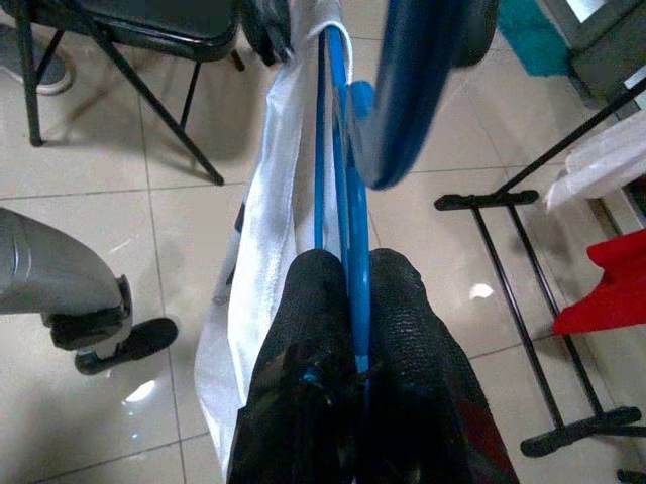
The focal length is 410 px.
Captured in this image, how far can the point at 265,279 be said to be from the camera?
6.03 inches

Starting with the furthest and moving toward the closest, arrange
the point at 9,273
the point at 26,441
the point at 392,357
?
the point at 26,441, the point at 9,273, the point at 392,357

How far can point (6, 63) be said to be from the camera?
0.96 meters

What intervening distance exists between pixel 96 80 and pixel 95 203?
0.38m

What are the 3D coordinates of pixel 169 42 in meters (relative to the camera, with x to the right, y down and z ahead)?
(-0.267, -0.334, 0.696)

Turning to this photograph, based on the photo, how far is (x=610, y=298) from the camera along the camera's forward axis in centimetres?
80.9

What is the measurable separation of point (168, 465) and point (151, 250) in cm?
42.5

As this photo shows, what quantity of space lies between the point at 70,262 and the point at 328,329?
451 millimetres

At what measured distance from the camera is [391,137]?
57 millimetres

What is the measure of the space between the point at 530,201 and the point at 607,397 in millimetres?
547

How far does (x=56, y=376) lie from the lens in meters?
0.74

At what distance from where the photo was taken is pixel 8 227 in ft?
1.17

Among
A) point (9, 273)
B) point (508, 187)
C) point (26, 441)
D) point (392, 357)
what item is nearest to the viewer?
point (392, 357)

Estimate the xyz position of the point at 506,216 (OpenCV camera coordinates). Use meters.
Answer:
(0.521, -0.057, 1.154)

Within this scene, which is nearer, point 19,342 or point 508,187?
point 19,342

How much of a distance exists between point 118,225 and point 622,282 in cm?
106.4

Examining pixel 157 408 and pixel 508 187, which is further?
pixel 508 187

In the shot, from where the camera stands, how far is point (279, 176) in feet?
0.54

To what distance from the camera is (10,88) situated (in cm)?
97.8

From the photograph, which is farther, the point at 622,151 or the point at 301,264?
the point at 622,151

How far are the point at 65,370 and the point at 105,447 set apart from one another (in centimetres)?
15.9

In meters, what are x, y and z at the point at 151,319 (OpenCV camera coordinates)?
(-0.352, 0.170, 0.826)

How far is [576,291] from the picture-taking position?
111.3cm
